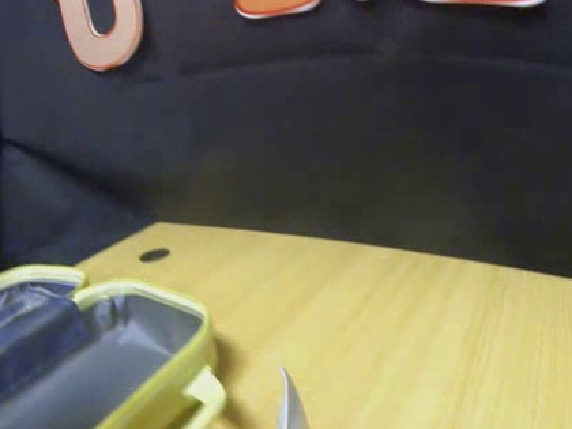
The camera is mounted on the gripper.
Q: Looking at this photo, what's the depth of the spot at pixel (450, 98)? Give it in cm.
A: ~46.0 cm
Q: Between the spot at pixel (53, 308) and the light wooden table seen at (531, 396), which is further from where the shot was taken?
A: the spot at pixel (53, 308)
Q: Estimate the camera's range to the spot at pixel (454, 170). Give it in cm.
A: ~50.5 cm
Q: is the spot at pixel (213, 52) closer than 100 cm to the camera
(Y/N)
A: Y
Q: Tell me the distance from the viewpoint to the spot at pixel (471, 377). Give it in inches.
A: ~13.8 in
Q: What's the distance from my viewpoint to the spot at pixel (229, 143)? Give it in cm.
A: ~66.0 cm
